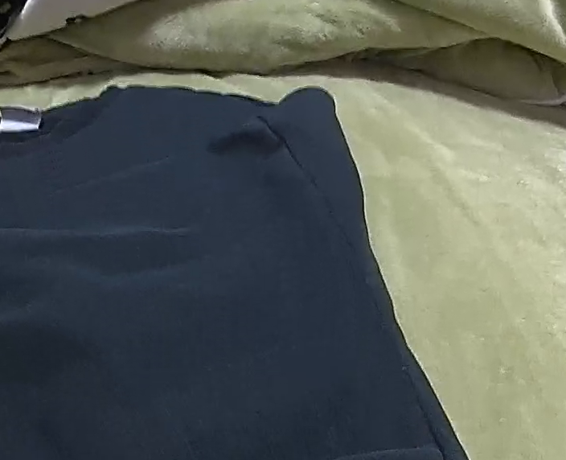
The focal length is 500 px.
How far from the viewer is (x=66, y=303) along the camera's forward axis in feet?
0.54

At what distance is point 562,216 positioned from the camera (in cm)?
28.8

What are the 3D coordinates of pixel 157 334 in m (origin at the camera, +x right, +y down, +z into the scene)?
(-0.042, 0.033, 0.157)

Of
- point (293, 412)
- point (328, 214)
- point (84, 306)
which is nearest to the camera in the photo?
point (293, 412)

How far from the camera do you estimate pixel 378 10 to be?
0.40 meters

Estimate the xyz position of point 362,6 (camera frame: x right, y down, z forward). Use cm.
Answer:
(6.5, -19.9, 39.9)

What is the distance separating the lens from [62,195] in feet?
0.87

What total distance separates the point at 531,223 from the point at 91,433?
26.2 cm

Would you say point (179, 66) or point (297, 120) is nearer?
point (297, 120)

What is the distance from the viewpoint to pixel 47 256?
188 millimetres

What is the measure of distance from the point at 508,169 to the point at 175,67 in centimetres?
29.6

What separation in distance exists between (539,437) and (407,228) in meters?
0.13

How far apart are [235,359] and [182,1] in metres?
0.37

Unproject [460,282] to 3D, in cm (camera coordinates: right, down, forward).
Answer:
(8.4, 2.2, 22.6)

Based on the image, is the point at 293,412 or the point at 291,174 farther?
the point at 291,174

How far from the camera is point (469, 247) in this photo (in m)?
0.25

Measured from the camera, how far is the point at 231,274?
0.19 m

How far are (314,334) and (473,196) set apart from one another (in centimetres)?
17.5

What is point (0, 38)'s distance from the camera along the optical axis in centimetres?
41.5

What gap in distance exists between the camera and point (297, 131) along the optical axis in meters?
0.27

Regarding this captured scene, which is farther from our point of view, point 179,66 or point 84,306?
point 179,66

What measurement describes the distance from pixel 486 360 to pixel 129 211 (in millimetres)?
180

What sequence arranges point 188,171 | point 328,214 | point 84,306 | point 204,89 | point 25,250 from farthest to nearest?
point 204,89 → point 188,171 → point 328,214 → point 25,250 → point 84,306
